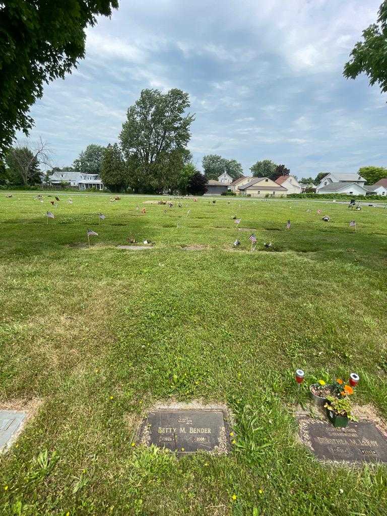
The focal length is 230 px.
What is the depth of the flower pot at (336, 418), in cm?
225.6
